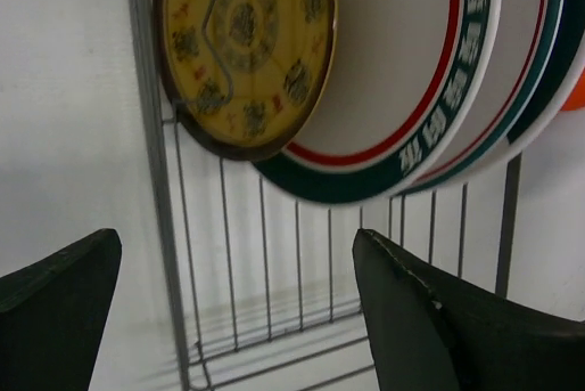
Judged by distance to the camera, the yellow plate located at [272, 23] versus the dish rack located at [266, 311] is closer.
The vertical direction in the picture that takes the yellow plate located at [272, 23] to the dish rack located at [266, 311] is down.
Horizontally, the yellow plate located at [272, 23] falls on this side of the gripper in the photo: right
